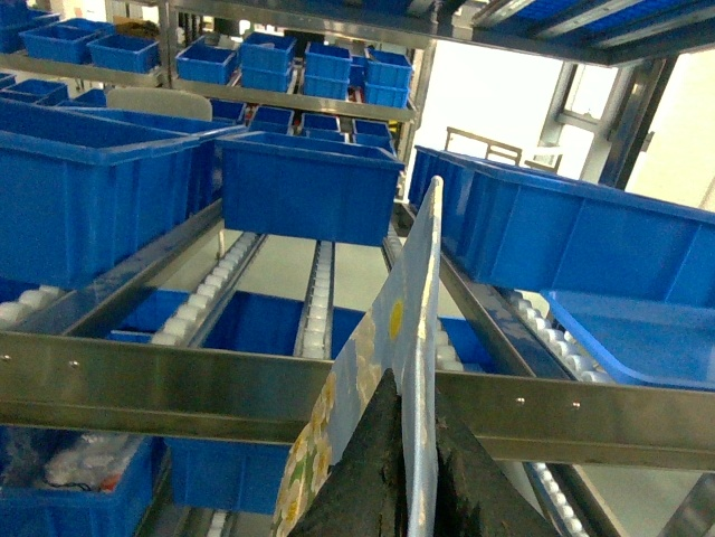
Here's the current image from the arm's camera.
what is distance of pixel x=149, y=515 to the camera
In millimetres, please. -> 805 mm
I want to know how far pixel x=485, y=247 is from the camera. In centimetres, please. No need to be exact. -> 67 cm
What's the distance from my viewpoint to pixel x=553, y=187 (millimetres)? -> 584 mm
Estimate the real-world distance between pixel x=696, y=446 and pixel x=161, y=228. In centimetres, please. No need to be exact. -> 74 cm
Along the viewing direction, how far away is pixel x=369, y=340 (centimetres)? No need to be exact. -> 13 cm
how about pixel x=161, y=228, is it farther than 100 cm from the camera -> No
